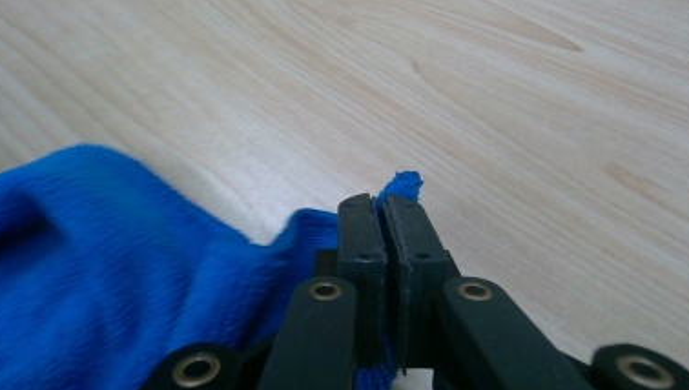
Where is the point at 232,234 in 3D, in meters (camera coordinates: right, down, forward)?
(-0.037, 0.013, 0.131)

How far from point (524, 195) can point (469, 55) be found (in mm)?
75

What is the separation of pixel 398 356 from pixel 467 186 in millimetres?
87

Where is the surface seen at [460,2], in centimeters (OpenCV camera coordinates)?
(5.9, -9.7, 20.1)

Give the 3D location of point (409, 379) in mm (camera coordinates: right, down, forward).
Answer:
(20, 56, 119)

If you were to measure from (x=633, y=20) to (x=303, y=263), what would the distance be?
0.19 meters

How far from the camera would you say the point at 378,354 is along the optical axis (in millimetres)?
78

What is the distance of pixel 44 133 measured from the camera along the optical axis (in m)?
0.18

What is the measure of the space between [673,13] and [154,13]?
26.0cm

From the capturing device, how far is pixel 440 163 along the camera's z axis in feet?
0.51

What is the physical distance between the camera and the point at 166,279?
106 mm

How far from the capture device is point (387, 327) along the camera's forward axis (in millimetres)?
81

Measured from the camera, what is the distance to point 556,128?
159 millimetres

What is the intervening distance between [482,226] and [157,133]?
0.14 m

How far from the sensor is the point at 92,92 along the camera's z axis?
191 millimetres

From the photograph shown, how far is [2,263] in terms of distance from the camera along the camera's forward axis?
0.412 ft

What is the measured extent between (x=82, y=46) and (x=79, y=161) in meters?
0.12

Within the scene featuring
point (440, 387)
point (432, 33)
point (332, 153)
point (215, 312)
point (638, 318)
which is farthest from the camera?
point (432, 33)

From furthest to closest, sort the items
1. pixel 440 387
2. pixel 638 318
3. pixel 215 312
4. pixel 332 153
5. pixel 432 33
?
pixel 432 33
pixel 332 153
pixel 638 318
pixel 215 312
pixel 440 387

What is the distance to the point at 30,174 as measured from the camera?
0.404ft

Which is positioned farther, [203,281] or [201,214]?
[201,214]

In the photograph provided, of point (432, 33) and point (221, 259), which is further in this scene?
point (432, 33)

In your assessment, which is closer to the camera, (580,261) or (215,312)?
(215,312)
